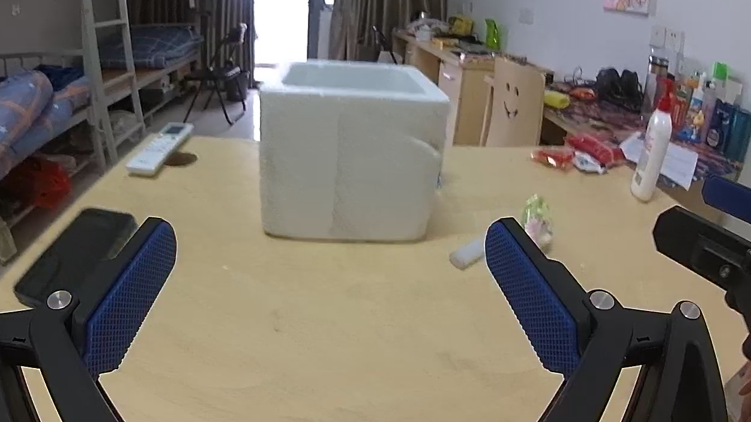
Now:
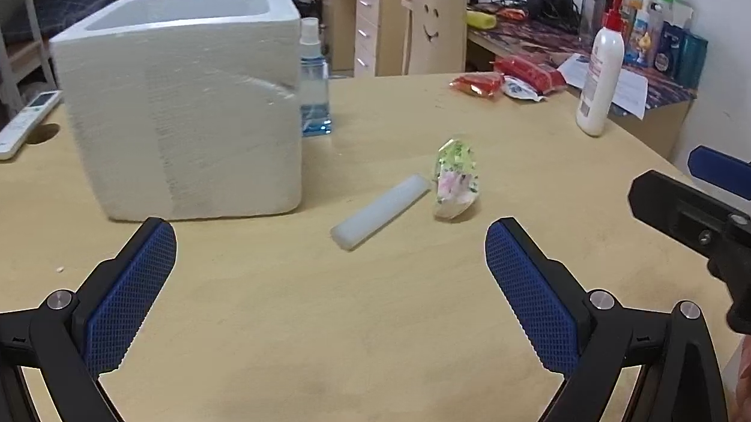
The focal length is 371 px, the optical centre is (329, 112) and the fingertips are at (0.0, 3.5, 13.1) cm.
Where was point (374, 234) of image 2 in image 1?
[478, 260]
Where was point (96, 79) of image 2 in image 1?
[295, 125]
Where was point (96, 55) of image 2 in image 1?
[299, 107]
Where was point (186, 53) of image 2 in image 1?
[371, 115]
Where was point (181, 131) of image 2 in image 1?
[354, 172]
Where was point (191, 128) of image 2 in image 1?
[362, 170]
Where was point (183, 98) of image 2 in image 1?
[362, 148]
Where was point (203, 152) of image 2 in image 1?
[366, 189]
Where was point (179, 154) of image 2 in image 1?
[347, 189]
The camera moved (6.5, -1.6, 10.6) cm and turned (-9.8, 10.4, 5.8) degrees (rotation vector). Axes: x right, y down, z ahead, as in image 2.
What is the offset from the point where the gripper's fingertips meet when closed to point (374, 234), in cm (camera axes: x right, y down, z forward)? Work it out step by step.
Match in image 1: (478, 260)
Lens distortion: too large to triangulate
Estimated depth ≈ 27.5 cm
Right of the camera ≈ 3.5 cm
Down from the camera ≈ 9.5 cm
From the fingertips = (right, down, depth) - fingertips = (3.5, 9.5, 27.5) - (0.0, 3.5, 13.1) = (3.5, 6.0, 14.4) cm
Would closing now pinch that exact spot? no
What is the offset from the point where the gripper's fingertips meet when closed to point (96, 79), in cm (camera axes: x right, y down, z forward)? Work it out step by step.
Match in image 1: (295, 125)
Lens distortion: too large to triangulate
Estimated depth ≈ 21.1 cm
Right of the camera ≈ -15.6 cm
Down from the camera ≈ -2.2 cm
From the fingertips = (right, down, depth) - fingertips = (-15.6, -2.2, 21.1) - (0.0, 3.5, 13.1) = (-15.6, -5.7, 8.0) cm
Would closing now pinch that exact spot? no
